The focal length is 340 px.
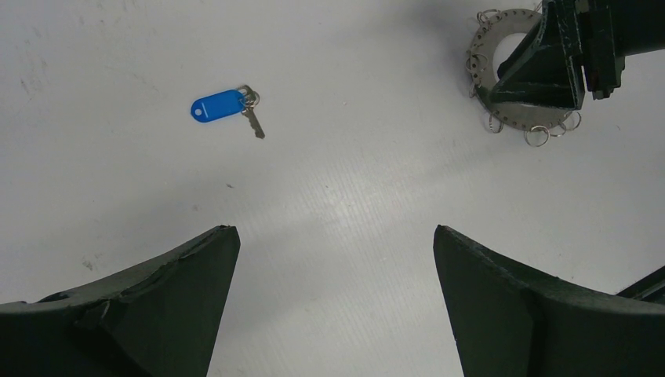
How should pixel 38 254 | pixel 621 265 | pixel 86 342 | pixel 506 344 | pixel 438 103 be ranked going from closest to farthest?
pixel 86 342
pixel 506 344
pixel 38 254
pixel 438 103
pixel 621 265

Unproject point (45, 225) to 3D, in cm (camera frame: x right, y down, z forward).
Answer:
(-24.4, 2.8, 28.1)

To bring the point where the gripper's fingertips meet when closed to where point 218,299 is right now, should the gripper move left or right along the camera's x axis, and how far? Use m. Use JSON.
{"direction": "left", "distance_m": 0.043}

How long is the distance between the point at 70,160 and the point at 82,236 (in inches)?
2.59

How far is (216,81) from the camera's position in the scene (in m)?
0.312

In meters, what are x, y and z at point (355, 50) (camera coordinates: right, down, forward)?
(0.018, -0.140, 0.338)

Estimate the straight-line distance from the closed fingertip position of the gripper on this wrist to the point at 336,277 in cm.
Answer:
18.4

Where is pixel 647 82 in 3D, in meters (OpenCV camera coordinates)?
(0.370, -0.130, 0.401)

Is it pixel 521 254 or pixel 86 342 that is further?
pixel 521 254

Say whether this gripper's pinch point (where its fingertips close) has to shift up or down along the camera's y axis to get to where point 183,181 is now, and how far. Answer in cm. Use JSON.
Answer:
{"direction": "up", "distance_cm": 2.7}

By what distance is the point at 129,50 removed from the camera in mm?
300

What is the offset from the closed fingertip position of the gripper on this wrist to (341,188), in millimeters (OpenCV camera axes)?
(5, -21, 178)

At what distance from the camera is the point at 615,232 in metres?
0.381

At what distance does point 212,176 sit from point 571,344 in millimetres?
294

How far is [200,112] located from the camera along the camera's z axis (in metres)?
0.307

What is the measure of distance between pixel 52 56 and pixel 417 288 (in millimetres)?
390

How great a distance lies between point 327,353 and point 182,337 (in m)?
0.246

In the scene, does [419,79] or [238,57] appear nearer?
[238,57]

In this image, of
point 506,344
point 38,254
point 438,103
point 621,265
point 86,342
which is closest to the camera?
point 86,342

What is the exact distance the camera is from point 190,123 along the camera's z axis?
12.06 inches

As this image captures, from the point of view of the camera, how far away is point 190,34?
31.1 cm

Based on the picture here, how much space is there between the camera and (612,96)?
1.283ft

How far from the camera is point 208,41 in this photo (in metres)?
0.313

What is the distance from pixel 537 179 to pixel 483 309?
324mm

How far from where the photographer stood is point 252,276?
0.308 metres

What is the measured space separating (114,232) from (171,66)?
15.4 cm

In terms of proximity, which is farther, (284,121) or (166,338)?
(284,121)
